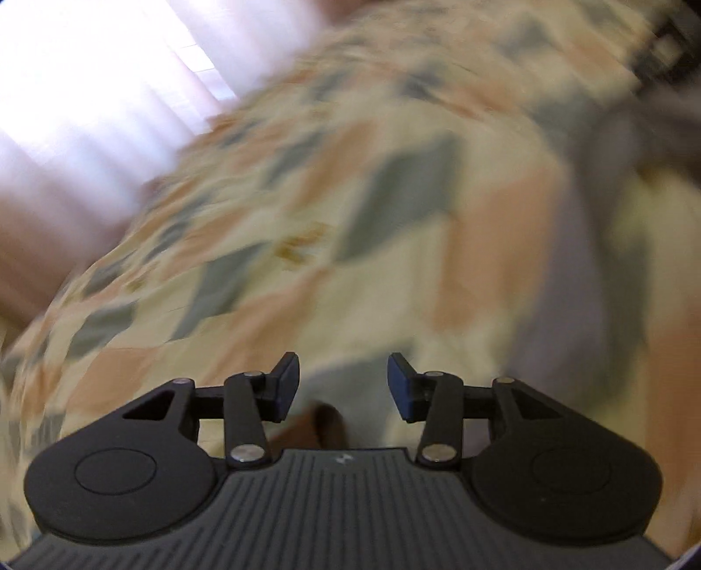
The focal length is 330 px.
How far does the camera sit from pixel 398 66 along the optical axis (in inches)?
20.99

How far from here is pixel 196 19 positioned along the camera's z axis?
1.014m

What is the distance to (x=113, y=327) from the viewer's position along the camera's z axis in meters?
0.458

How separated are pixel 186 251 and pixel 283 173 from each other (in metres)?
0.206

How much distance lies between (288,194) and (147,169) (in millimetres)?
1212

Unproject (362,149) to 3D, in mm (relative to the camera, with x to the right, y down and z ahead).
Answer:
(24, -177, 417)

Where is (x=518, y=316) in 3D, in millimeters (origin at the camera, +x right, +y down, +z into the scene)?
(137, 27, 232)

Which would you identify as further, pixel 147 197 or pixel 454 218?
pixel 147 197

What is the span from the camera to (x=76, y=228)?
1.115 m

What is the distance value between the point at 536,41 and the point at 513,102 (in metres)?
0.236

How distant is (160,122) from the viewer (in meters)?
1.186

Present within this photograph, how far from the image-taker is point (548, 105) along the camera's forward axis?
1.060 ft

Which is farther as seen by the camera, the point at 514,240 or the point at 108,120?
the point at 108,120

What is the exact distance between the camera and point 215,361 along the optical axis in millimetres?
331

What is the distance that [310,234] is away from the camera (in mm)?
391

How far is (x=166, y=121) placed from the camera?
47.34 inches

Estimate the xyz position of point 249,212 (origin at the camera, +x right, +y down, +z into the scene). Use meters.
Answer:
(-0.146, -0.106, 0.485)

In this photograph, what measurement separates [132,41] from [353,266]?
1466 mm

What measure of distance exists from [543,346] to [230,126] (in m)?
0.843

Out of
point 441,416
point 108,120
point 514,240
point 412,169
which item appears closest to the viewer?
point 441,416

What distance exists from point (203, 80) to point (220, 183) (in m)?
1.032

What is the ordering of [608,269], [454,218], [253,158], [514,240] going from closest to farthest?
[608,269] → [514,240] → [454,218] → [253,158]

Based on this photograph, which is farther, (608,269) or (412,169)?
(412,169)
